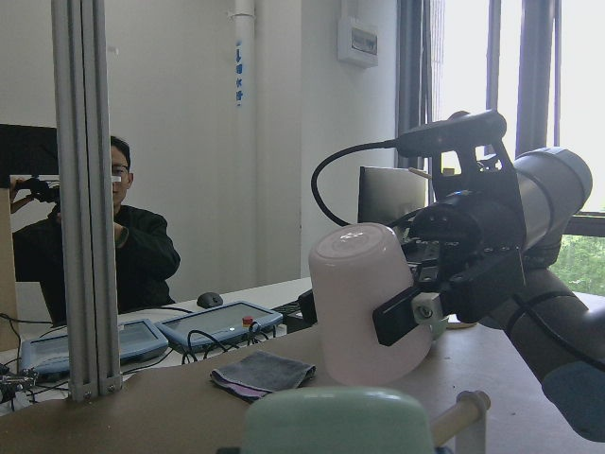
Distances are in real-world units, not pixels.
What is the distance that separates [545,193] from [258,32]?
2672 millimetres

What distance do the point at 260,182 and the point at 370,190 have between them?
1798 mm

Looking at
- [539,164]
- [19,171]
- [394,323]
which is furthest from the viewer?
[19,171]

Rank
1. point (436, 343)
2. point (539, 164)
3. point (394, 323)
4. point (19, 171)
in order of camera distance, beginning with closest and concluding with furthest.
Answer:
point (394, 323) < point (539, 164) < point (436, 343) < point (19, 171)

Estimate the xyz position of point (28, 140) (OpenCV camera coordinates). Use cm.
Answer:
(-67.1, -21.8, 107.4)

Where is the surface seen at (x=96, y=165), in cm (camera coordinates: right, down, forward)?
(-28.5, -8.9, 60.8)

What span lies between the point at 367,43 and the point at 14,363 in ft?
8.664

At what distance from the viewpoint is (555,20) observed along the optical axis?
265.7cm

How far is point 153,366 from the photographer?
983mm

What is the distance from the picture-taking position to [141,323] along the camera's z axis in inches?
47.18

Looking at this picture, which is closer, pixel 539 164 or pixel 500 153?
pixel 500 153

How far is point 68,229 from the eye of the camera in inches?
23.51

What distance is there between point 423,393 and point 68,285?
0.529 meters

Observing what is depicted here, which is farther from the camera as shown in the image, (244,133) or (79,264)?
(244,133)

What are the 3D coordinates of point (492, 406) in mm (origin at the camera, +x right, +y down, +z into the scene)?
(266, 248, 615)

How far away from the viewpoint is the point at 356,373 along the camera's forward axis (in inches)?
10.48

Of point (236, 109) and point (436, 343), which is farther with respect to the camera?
point (236, 109)

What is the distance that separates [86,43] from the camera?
0.589 m

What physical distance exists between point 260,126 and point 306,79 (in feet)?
1.372

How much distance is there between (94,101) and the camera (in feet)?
1.973

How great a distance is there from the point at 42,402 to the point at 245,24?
257.1 centimetres

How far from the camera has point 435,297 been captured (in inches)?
9.68

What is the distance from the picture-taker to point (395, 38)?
318.5cm
